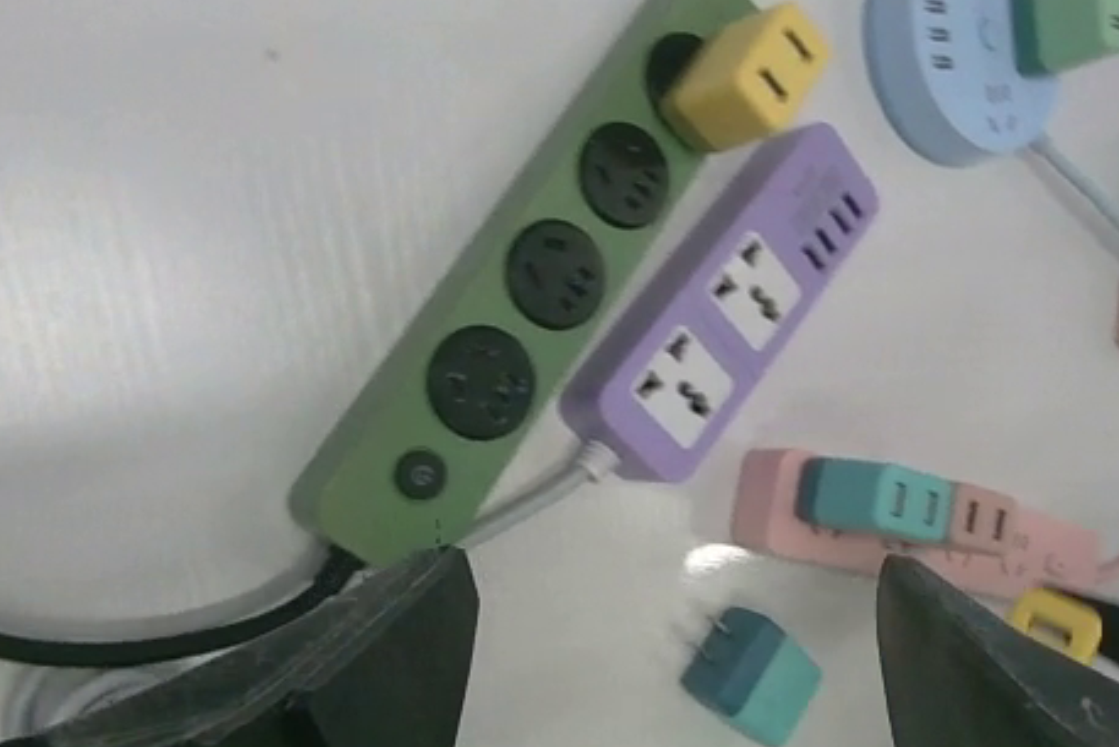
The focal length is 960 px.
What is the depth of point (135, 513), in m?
0.28
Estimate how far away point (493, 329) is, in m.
0.30
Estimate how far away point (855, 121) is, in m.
0.43
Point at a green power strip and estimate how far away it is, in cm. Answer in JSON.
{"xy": [400, 481], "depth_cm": 29.1}
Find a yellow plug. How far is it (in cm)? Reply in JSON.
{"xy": [748, 82], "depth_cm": 30.2}
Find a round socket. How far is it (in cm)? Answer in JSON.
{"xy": [552, 260], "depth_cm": 31.5}
